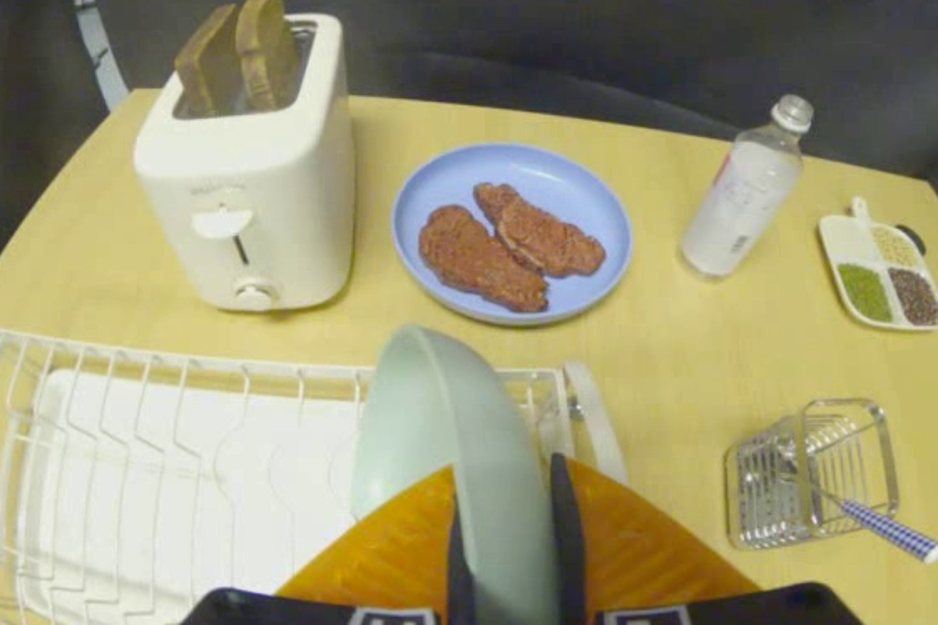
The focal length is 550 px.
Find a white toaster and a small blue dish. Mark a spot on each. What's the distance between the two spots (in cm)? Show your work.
White toaster: at (248, 174), depth ≈ 27.3 cm
Small blue dish: at (552, 182), depth ≈ 50.2 cm
Difference across the image ≈ 18.1 cm
Depth difference = 50.2 - 27.3 = 22.9 cm
Total distance = √(difference across the image² + depth difference²) = √(18.1² + 22.9²) = 29.2 cm
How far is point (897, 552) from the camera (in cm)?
30.5
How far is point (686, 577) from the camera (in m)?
0.08
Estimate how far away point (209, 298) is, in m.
0.35
